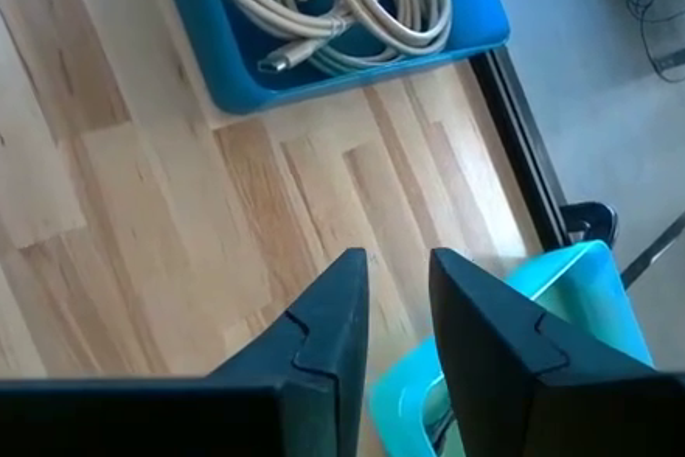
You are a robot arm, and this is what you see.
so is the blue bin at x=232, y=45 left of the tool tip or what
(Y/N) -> Y
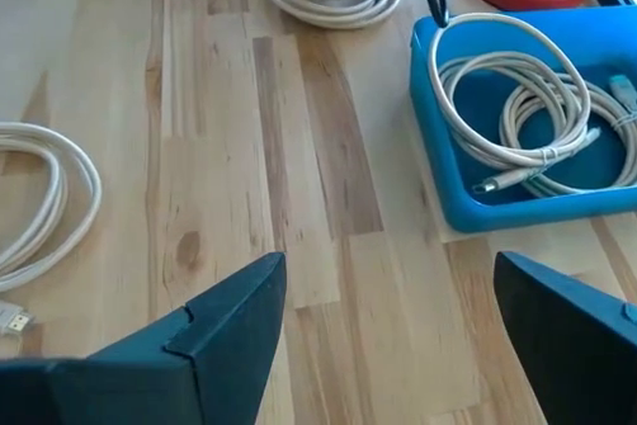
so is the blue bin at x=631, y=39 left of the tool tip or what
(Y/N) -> N
